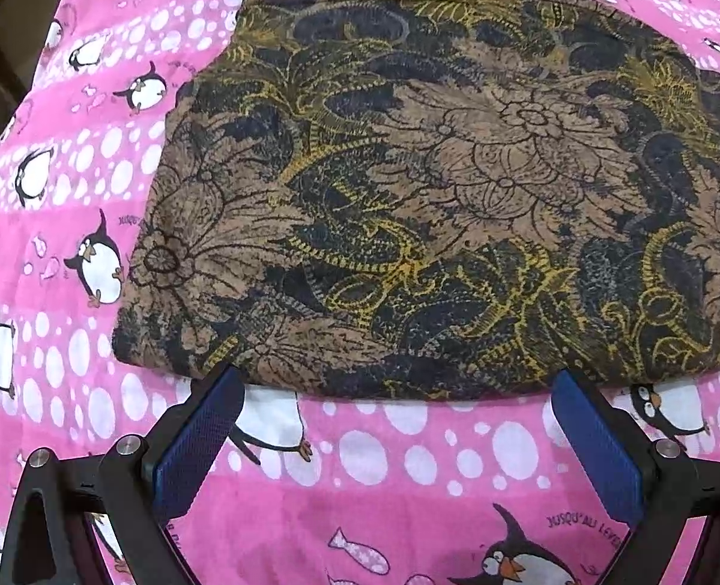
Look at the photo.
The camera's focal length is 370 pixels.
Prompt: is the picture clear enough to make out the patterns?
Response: yes, it's a bit soft but the patterns are easy to make out.

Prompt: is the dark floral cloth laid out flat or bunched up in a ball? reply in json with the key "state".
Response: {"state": "laid out flat"}

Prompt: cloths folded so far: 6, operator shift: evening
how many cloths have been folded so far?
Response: 6 cloths have been folded so far.

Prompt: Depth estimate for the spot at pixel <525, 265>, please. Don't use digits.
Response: Thirteen centimetres.

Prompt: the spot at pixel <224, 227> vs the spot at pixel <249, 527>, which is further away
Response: The spot at pixel <224, 227>.

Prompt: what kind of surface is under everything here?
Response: it's a pink fabric covered in cartoon penguins and white spots.

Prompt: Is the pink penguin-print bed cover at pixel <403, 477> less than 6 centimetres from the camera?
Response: Nope.

